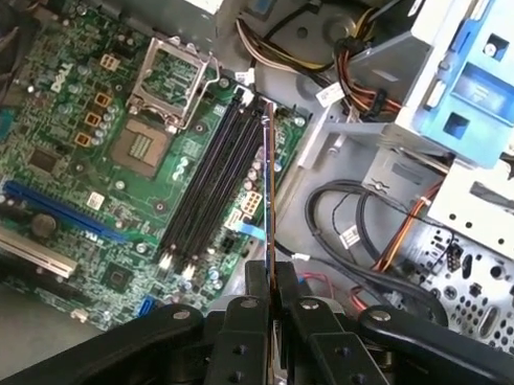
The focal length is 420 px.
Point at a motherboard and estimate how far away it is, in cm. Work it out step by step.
Location: (111, 202)
Edges: (59, 309), (193, 49)
Apparent size = sqrt((193 - 59)^2 + (309 - 49)^2) = 292 px
True size: about 24.8 cm
Distance = focal length * true size / apparent size = 420 * 24.8 / 292 = 35.7 cm
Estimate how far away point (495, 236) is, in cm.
21.7
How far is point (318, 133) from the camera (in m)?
0.361
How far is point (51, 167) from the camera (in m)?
0.345
